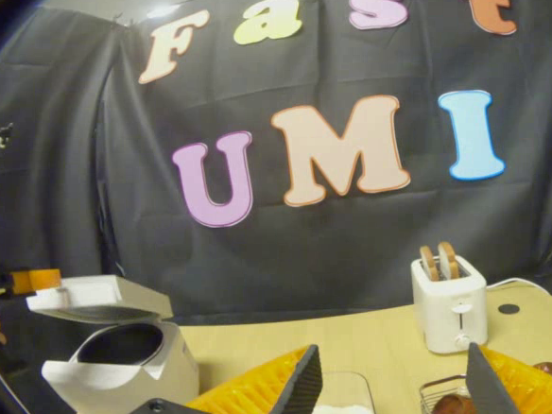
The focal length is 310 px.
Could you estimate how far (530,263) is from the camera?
65.3 centimetres

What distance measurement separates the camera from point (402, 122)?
2.578ft

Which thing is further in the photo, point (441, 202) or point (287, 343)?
point (441, 202)

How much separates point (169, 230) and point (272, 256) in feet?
1.16

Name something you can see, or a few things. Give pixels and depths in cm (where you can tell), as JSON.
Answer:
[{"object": "white toaster", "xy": [450, 306], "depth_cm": 44.0}, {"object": "rice cooker", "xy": [119, 358]}]

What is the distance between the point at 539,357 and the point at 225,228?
88.1 centimetres

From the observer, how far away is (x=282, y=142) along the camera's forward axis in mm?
860

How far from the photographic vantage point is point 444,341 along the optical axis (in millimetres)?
448

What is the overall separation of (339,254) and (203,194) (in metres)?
0.46

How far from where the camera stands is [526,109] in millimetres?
663

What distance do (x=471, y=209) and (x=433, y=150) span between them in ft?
0.73

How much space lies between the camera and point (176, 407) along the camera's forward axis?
0.257ft

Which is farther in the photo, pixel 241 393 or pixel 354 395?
pixel 354 395

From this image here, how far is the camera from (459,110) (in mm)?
732

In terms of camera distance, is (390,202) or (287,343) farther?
(390,202)

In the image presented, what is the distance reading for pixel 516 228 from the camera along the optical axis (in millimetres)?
665

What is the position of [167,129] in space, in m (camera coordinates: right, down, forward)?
(-0.376, -0.280, 0.920)

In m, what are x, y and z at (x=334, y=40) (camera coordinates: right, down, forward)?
(0.124, -0.601, 0.825)
